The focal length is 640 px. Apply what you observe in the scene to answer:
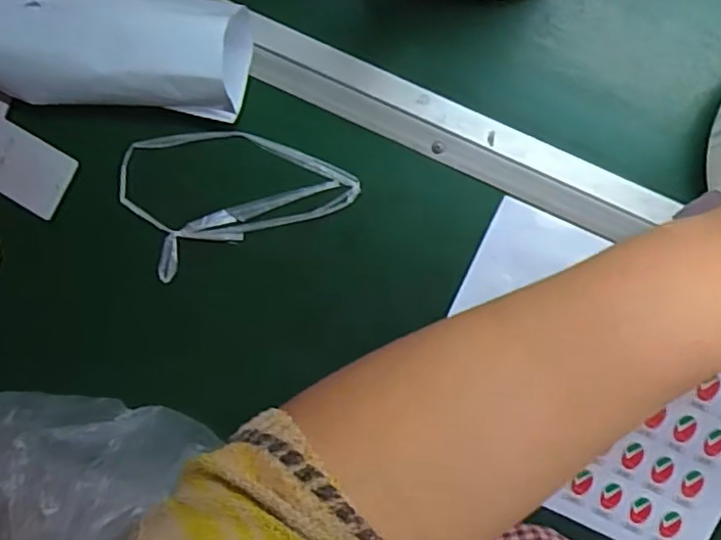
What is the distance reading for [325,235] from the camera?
1.487ft

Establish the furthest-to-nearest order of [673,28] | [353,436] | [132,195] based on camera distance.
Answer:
[132,195]
[673,28]
[353,436]

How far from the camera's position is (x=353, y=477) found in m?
0.23

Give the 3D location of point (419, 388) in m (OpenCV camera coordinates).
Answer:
(0.022, 0.043, 0.236)

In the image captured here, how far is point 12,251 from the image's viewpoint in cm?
54.2

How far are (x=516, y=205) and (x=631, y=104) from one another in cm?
10.3

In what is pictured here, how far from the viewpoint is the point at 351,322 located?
454mm

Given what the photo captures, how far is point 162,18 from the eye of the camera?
0.44 m

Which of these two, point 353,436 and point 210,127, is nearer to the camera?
point 353,436

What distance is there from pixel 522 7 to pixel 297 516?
0.35 metres

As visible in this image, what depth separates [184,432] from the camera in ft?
1.47

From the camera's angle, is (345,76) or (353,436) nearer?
(353,436)

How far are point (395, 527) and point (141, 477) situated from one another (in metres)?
0.24

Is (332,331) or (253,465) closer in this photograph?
(253,465)

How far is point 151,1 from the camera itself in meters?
0.44

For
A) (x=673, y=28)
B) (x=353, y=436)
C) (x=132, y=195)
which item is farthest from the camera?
(x=132, y=195)

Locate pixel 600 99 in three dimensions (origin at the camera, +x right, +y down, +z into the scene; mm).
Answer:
(163, -116, 428)

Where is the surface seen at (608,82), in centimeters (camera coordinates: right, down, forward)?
(16.7, -12.7, 42.5)

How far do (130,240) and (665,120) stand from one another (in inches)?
20.82

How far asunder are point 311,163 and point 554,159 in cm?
16.5

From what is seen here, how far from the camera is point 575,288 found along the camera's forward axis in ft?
0.75

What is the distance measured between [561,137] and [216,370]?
0.31 metres

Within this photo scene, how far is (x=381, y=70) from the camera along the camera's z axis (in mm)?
441
